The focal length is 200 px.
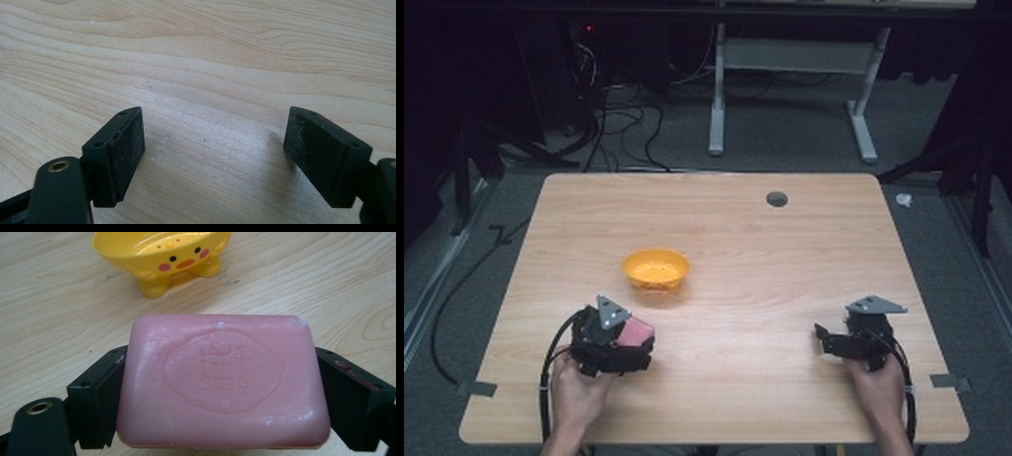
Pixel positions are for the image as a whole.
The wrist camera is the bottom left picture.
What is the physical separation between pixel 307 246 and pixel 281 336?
0.199 meters

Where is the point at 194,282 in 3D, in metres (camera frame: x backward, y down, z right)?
(-0.210, -0.064, -0.005)

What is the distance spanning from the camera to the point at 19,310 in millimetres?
207

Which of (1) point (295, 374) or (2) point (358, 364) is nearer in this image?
(1) point (295, 374)

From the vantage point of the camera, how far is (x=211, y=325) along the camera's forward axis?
81mm

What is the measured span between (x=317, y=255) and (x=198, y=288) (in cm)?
13.6

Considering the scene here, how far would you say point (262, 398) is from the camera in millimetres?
72

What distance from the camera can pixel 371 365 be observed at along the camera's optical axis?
16.3cm

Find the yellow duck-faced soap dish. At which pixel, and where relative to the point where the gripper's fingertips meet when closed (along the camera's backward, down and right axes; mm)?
(161, 257), offset (-42, -74, -38)

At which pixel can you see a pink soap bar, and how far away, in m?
(220,381), 0.074 m

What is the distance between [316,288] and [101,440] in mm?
218

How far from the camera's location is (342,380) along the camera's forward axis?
0.232 feet

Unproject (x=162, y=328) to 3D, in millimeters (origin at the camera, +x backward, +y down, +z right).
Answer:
(-82, -6, -14)

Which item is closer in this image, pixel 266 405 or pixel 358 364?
pixel 266 405

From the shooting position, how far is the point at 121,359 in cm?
8.1

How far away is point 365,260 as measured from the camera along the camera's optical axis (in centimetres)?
21.2

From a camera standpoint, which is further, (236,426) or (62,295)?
(62,295)

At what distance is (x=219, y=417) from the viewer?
69 mm

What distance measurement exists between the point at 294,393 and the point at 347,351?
0.134m
